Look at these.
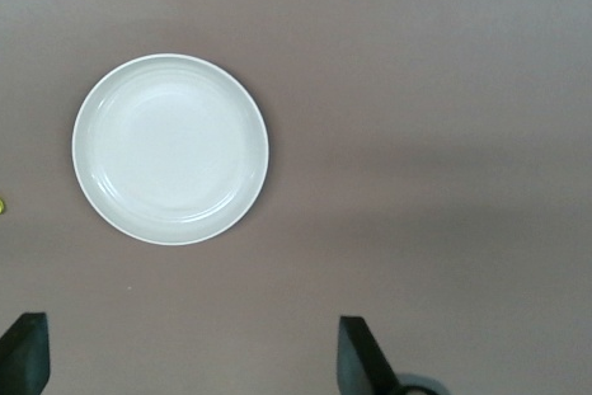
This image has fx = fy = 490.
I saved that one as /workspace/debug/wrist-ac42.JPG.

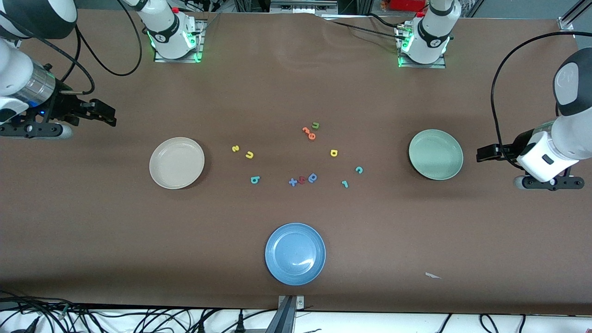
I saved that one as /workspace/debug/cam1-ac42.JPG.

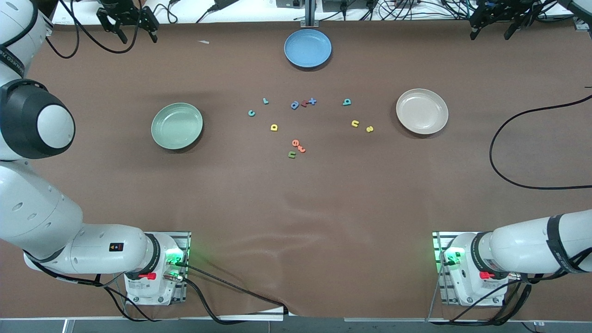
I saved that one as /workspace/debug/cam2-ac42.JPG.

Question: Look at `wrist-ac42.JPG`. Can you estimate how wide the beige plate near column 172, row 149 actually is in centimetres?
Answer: 19.9

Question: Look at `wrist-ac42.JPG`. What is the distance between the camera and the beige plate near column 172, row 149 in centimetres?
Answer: 51.7

